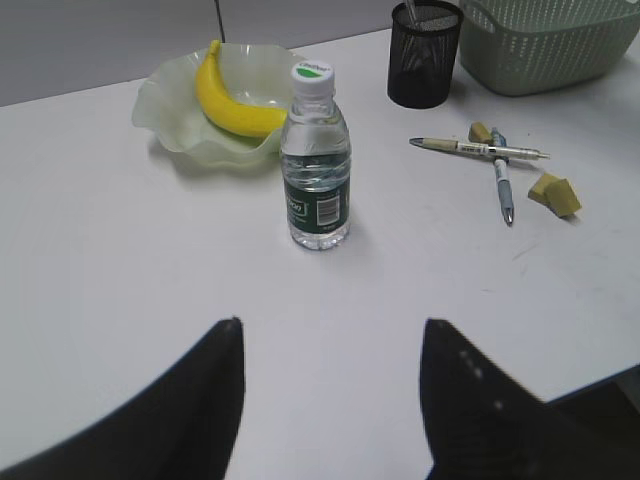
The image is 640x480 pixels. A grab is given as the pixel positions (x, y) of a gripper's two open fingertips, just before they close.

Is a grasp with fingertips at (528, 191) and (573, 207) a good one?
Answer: No

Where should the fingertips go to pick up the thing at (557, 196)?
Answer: [[527, 209], [579, 192]]

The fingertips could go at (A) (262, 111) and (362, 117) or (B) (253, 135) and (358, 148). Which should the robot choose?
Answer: A

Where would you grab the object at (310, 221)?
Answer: [[276, 115], [351, 111]]

